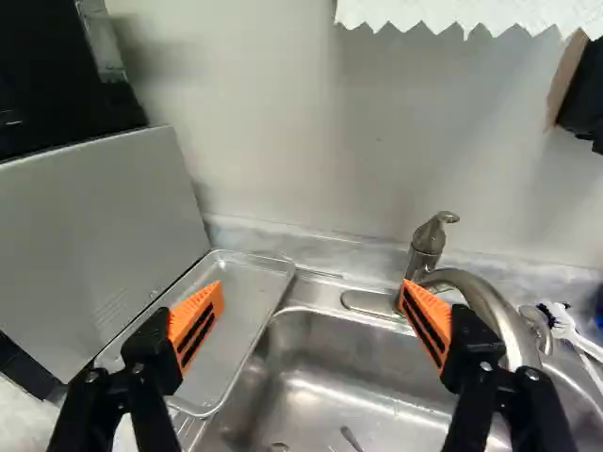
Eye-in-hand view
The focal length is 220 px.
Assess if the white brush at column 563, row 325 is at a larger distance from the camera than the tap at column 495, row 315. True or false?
true
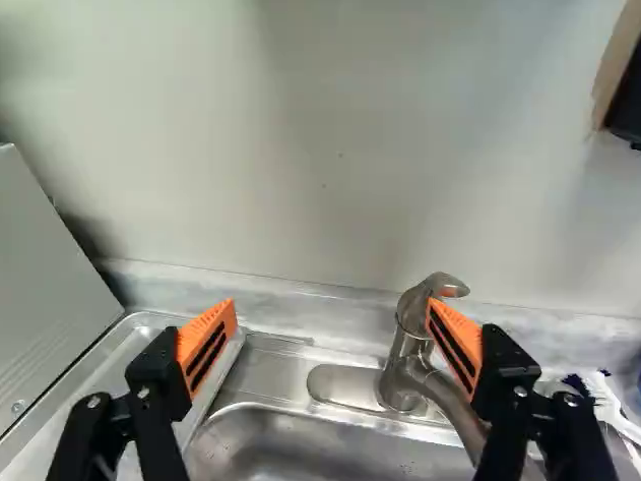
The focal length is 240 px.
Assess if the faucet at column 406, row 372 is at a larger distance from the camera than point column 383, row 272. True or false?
false
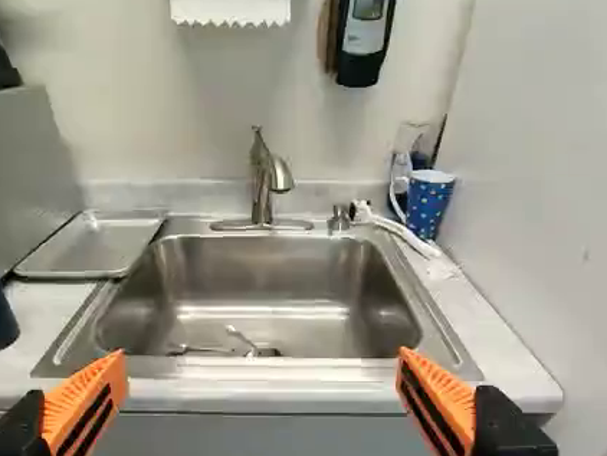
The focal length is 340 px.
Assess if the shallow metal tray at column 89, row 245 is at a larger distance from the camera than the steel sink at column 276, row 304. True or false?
false
